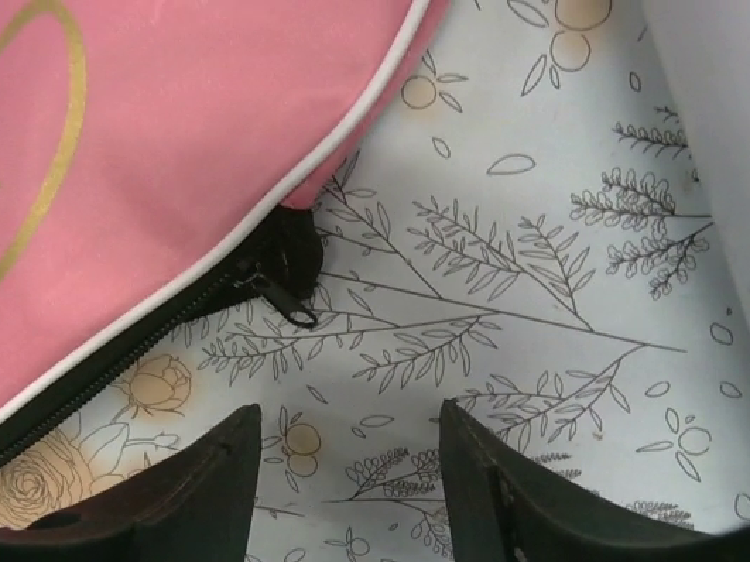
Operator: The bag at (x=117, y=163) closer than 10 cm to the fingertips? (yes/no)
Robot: yes
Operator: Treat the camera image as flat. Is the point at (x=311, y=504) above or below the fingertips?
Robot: below
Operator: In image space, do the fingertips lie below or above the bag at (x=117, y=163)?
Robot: below
